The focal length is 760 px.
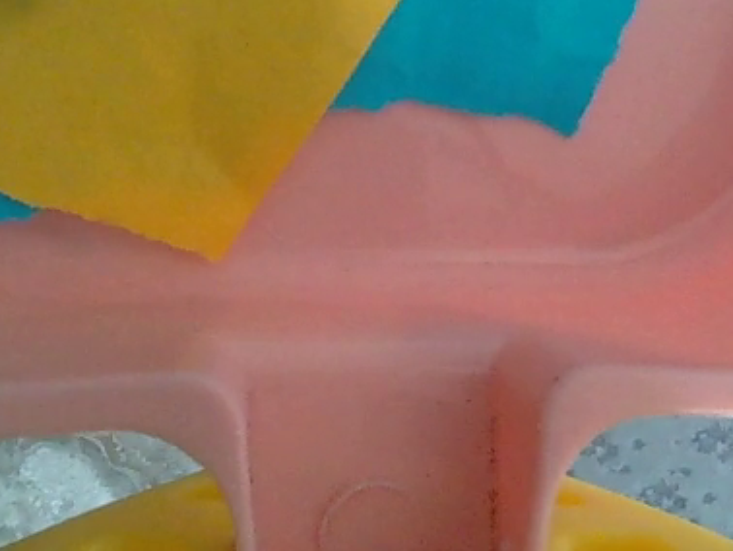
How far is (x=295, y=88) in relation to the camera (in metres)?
0.087

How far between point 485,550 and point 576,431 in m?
0.015

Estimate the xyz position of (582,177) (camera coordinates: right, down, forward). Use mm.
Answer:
(27, -12, 94)

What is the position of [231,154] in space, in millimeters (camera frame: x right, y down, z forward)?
(-16, -14, 88)

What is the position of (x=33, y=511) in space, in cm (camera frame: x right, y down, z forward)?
(-18.7, 13.2, 43.8)

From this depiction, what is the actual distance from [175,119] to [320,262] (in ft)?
0.079

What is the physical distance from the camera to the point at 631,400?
62mm

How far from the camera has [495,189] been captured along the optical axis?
0.094 m

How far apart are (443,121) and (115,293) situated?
0.144 feet

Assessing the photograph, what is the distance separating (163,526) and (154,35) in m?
0.051

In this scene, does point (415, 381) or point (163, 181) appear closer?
point (415, 381)

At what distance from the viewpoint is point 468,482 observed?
0.066 meters

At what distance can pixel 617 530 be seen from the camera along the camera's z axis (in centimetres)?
7.1

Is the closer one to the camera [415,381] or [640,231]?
[415,381]

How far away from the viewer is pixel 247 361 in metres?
0.063

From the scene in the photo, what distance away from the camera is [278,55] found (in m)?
0.085

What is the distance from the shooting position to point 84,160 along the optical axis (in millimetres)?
85

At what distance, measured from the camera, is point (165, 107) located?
0.085 m

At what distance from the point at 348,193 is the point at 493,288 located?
0.021 meters

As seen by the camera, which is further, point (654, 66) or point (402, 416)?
point (654, 66)
